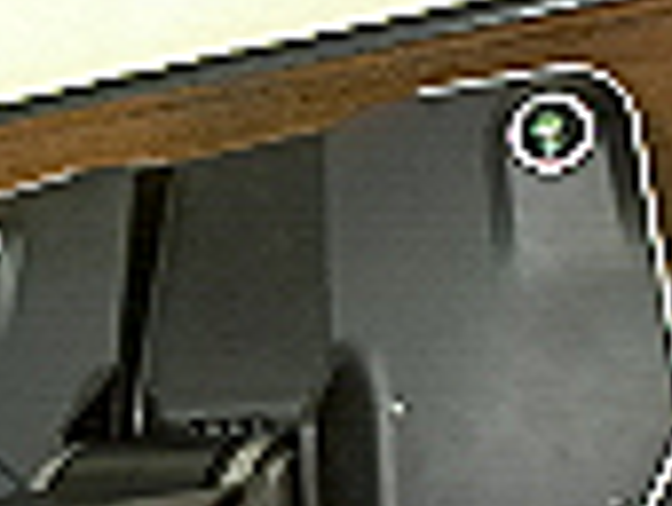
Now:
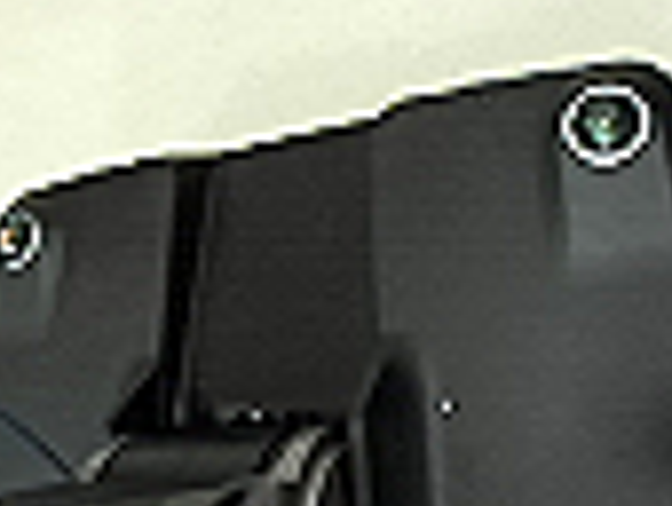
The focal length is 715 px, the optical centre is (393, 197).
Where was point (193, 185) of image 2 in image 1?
[153, 192]
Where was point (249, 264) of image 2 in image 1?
[207, 270]
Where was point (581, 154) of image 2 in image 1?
[526, 161]
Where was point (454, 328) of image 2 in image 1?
[405, 332]
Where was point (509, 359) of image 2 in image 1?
[458, 362]
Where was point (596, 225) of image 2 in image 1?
[543, 231]
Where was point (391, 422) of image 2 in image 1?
[343, 425]
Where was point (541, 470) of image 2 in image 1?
[488, 470]
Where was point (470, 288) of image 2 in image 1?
[421, 293]
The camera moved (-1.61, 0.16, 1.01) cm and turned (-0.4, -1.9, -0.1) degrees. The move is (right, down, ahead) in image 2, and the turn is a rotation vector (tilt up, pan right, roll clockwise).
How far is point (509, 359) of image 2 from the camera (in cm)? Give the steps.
Match in image 1: (458, 362)
Lens distortion: small
Corrected for the turn = (458, 362) rotated by (0.4, 1.9, 0.1) degrees = (482, 357)
Shift in x = 482 − 509 = -27 px
Pixels from centre = 482 − 393 = 89 px
Depth = (focal length × move right − pixels from centre × move ahead) / shift = (715 × (-1.61) − 89 × 1.01) / (-27) = (-1151.15 − 89.89) / (-27) = -1241.04 / (-27) = 46.0 cm
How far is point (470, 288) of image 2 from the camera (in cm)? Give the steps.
Match in image 1: (421, 293)
Lens distortion: small
Corrected for the turn = (421, 293) rotated by (0.4, 1.9, 0.1) degrees = (445, 288)
Shift in x = 445 − 470 = -25 px
Pixels from centre = 445 − 393 = 52 px
Depth = (focal length × move right − pixels from centre × move ahead) / shift = (715 × (-1.61) − 52 × 1.01) / (-25) = (-1151.15 − 52.52) / (-25) = -1203.67 / (-25) = 48.1 cm
